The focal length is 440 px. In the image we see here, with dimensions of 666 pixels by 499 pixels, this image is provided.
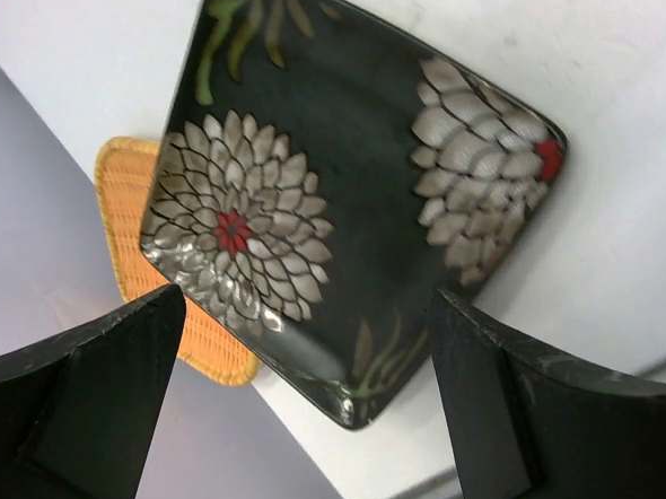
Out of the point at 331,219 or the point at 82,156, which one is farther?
the point at 82,156

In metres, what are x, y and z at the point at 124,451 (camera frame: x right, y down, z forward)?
(-0.051, 0.049, 0.106)

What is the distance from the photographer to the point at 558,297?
0.662ft

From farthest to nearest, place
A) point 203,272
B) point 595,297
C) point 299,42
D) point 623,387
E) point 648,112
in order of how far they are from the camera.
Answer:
point 203,272
point 299,42
point 595,297
point 648,112
point 623,387

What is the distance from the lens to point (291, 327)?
267mm

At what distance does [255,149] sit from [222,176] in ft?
0.096

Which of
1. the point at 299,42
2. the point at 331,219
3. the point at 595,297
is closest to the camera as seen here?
the point at 595,297

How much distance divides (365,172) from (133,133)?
0.239m

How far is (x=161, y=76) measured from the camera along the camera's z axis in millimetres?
317

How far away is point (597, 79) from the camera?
0.545ft

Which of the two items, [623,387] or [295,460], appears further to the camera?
[295,460]

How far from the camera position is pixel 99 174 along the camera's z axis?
1.219ft

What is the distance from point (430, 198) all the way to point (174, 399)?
1.074 ft

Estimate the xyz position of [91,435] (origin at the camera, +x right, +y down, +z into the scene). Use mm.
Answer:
(-51, 39, 91)

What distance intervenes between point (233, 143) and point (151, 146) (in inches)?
3.94

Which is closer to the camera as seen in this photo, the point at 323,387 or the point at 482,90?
the point at 482,90

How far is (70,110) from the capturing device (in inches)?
16.40

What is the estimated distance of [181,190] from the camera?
0.276 meters

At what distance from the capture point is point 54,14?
0.377 metres

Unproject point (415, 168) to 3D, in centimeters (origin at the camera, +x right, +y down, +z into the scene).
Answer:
(3.9, -3.8, 20.9)

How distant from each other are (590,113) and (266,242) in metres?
0.172

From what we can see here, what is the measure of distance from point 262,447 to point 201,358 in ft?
0.372

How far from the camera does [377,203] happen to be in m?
0.223
